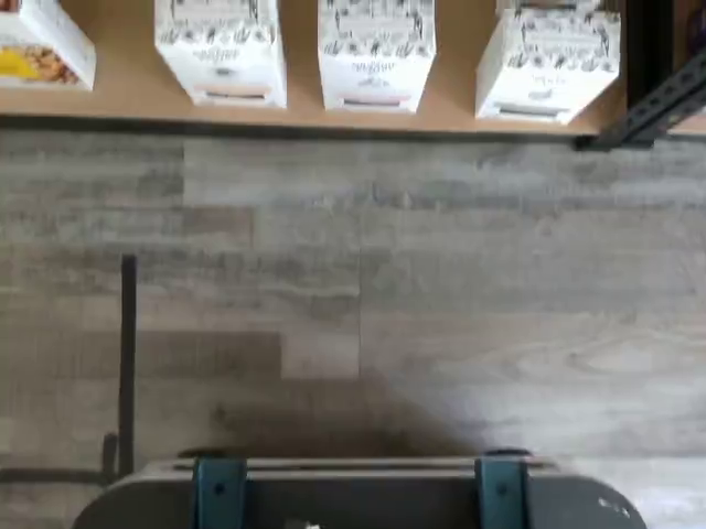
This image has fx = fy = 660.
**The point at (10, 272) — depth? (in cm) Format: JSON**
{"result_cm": 91.6}

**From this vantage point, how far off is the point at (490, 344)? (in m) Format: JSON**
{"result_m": 0.916}

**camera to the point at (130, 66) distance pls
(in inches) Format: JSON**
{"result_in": 34.2}

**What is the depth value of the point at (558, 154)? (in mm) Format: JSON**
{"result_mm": 945}

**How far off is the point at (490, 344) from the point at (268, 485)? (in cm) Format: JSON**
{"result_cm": 43.9}

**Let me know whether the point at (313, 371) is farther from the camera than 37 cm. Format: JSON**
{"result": true}

